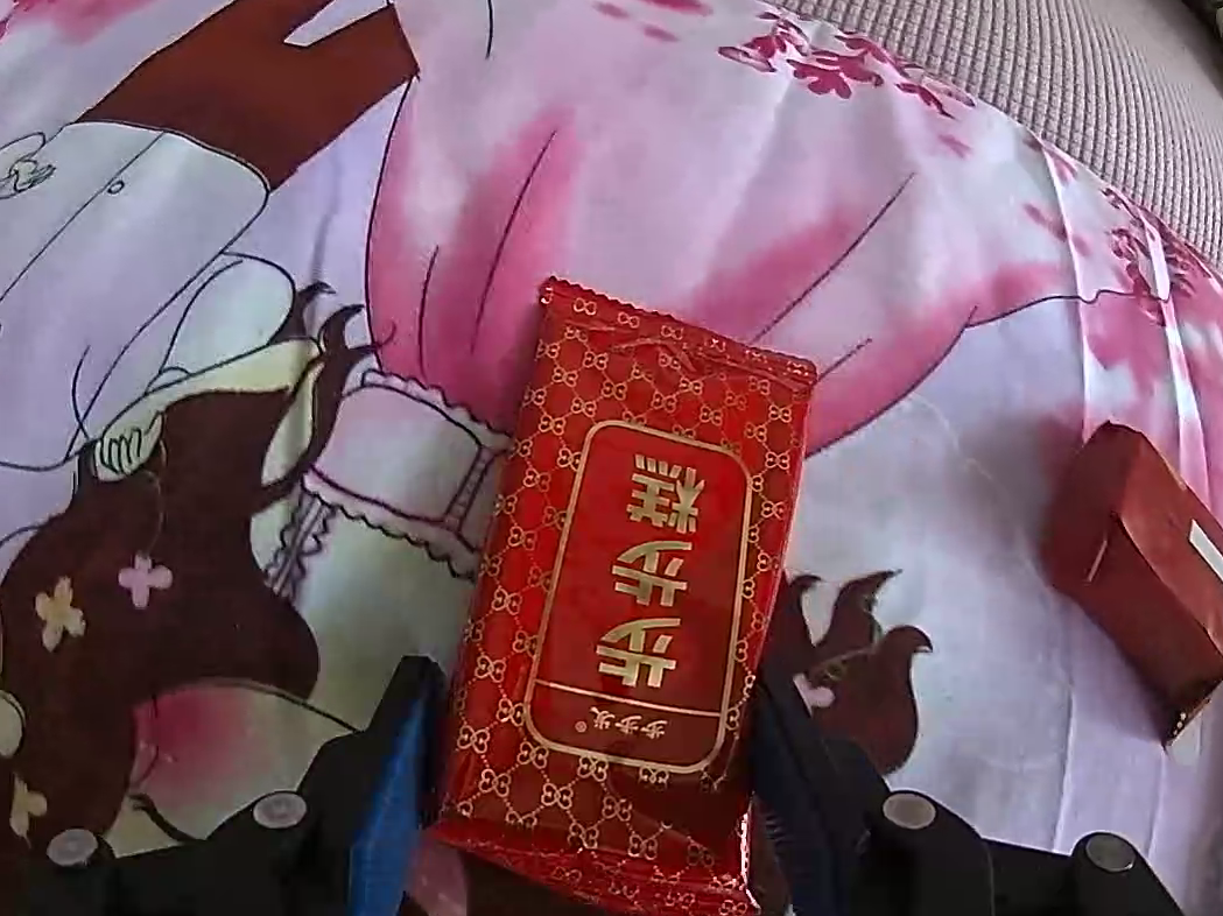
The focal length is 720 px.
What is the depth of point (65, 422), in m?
0.12
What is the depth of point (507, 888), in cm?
11.0
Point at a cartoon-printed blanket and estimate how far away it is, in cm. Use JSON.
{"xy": [78, 442], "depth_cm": 11.6}
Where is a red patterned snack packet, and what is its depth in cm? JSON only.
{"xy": [642, 520], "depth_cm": 12.1}
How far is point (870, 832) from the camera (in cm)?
7.6
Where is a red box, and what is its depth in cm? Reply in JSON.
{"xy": [1134, 547], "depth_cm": 12.5}
